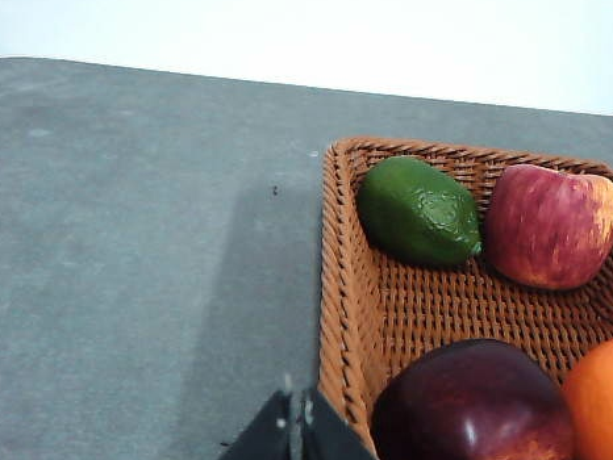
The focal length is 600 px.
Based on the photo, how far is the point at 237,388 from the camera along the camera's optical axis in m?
0.284

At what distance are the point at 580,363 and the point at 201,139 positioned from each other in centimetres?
39.7

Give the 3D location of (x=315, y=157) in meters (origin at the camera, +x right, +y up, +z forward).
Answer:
(0.008, 0.065, 0.540)

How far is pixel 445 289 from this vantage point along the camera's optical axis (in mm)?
354

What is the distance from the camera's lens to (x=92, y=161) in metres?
0.487

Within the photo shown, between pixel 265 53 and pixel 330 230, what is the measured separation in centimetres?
46.0

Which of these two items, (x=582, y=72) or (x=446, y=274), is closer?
(x=446, y=274)

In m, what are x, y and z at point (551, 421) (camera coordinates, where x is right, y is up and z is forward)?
(0.082, -0.064, 0.198)

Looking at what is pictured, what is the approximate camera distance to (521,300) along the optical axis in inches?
13.92

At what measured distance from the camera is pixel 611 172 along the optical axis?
0.394 m

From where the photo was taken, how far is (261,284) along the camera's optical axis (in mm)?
360

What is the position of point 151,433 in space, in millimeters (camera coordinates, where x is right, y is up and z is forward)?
(-67, -88, 255)

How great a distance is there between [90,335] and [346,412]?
16.8 centimetres

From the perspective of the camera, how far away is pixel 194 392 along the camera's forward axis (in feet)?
0.913

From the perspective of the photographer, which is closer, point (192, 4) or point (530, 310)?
point (530, 310)

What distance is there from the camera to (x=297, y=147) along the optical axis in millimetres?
556

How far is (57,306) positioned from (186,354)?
0.263ft

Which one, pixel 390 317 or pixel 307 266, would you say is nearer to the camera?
pixel 390 317

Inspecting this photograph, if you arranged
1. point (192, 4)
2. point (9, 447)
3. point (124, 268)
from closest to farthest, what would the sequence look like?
point (9, 447)
point (124, 268)
point (192, 4)

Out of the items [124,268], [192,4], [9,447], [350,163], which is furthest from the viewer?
[192,4]

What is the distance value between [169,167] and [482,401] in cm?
35.7

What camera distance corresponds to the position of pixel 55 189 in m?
0.438

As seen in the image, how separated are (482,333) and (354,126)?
33.8 cm
